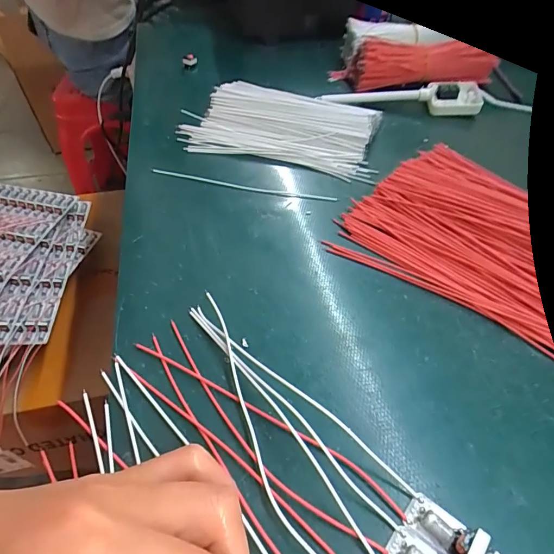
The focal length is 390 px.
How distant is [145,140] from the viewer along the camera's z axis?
34.9 cm

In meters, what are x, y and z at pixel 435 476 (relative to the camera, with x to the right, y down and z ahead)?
(0.067, 0.085, 0.164)

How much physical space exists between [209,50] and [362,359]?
22.10 inches

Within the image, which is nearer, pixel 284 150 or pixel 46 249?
pixel 284 150

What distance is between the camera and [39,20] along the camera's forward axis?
37.82 inches

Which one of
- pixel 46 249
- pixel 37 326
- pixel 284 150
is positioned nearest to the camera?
pixel 284 150

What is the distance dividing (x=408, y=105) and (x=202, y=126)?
207 mm

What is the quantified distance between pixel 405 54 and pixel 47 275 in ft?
1.838

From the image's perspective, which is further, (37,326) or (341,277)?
(37,326)

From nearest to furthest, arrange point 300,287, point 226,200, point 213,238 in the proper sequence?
point 300,287 < point 213,238 < point 226,200

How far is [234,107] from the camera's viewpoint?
36.5cm

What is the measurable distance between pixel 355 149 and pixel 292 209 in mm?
94

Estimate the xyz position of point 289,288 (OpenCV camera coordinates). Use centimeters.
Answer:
(0.8, 0.7, 23.1)

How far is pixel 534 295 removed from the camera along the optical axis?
0.736 feet

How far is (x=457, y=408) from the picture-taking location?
7.22 inches

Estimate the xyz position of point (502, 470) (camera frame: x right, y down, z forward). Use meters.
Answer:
(0.097, 0.083, 0.166)

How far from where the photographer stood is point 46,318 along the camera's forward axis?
1.747ft

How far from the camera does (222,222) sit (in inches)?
10.80

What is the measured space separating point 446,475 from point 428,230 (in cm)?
15.3

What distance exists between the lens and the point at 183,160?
1.060 feet

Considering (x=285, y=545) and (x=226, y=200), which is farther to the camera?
(x=226, y=200)

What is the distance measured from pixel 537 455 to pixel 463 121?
1.067 ft

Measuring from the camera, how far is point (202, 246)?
256 millimetres
